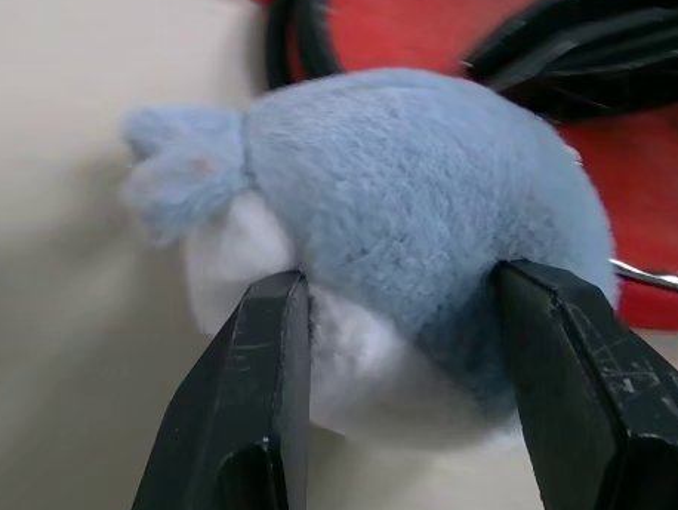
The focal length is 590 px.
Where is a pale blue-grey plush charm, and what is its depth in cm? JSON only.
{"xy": [390, 217], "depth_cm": 9.4}
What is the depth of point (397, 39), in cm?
17.6
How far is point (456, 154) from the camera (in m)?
0.099
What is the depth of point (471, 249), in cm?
9.8
